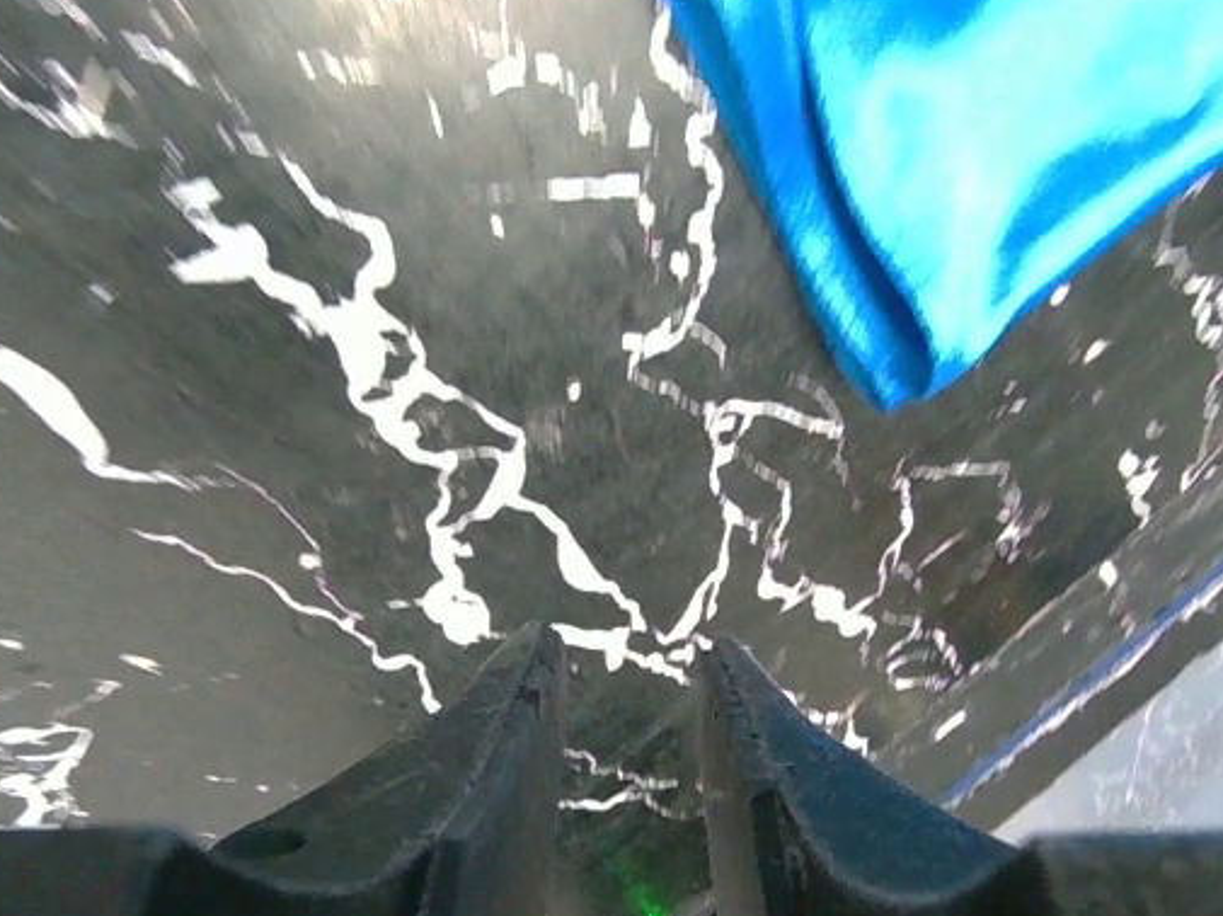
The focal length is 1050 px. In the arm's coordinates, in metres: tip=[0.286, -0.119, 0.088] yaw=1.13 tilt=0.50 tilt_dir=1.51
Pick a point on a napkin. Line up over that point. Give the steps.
Napkin: at (1015, 95)
Spot straight below the gripper: (461, 395)
Offset right in the image ≈ 0.110 m
Offset up in the image ≈ 0.044 m
Image right, in the arm's axes = (cos(yaw), sin(yaw)) = (cos(1.13), sin(1.13)) = (0.427, 0.904)
Image up, in the arm's axes = (-sin(yaw), cos(yaw)) = (-0.904, 0.427)
Move = offset right × image right + offset up × image up = 0.110 × (0.427, 0.904) + 0.044 × (-0.904, 0.427) = (0.007, 0.118) m
New position = tip + move = (0.286, -0.119) + (0.007, 0.118) = (0.293, -0.001) m
Length of the move = √(0.007² + 0.118²) = 0.118 m
Already lined up (within 0.02 m)? 0.118 ≥ 0.02, so no
